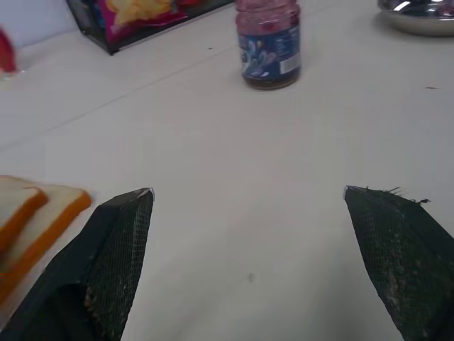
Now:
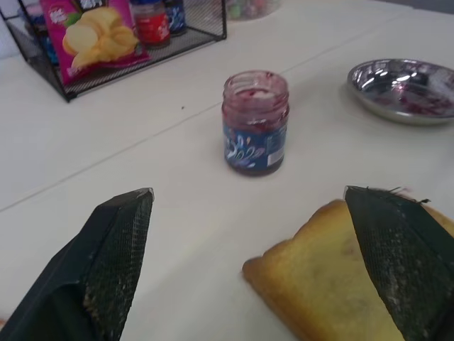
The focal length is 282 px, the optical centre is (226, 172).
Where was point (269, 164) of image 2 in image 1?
[282, 72]
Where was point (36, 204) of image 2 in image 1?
[79, 122]
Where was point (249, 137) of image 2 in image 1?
[259, 40]
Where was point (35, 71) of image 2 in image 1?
[88, 38]
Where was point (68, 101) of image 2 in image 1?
[111, 55]
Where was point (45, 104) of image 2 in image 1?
[93, 59]
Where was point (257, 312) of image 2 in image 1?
[257, 182]
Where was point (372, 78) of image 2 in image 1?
[407, 2]
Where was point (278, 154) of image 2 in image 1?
[292, 62]
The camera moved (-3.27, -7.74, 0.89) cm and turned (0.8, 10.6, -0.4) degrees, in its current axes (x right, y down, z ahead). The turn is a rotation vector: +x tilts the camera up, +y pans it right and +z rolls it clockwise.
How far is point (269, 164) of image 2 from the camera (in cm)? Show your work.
In image 1: (282, 72)
Lens distortion: small
Corrected for the turn = (282, 72) rotated by (-0.8, -10.6, 0.4) degrees = (230, 78)
Disparity in y = 78 − 164 = -86 px
Pixels from centre = 78 − 172 = -94 px
Depth = (focal length × move down − pixels from centre × move ahead) / disparity = (282 × (-7.74) − (-94) × 0.89) / (-86) = (-2182.68 − (-83.66)) / (-86) = -2099.02 / (-86) = 24.4 cm
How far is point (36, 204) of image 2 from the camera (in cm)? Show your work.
In image 1: (79, 122)
Lens distortion: small
Corrected for the turn = (79, 122) rotated by (-0.8, -10.6, 0.4) degrees = (6, 119)
Disparity in y = 119 − 204 = -85 px
Pixels from centre = 119 − 172 = -53 px
Depth = (focal length × move down − pixels from centre × move ahead) / disparity = (282 × (-7.74) − (-53) × 0.89) / (-85) = (-2182.68 − (-47.17)) / (-85) = -2135.51 / (-85) = 25.1 cm
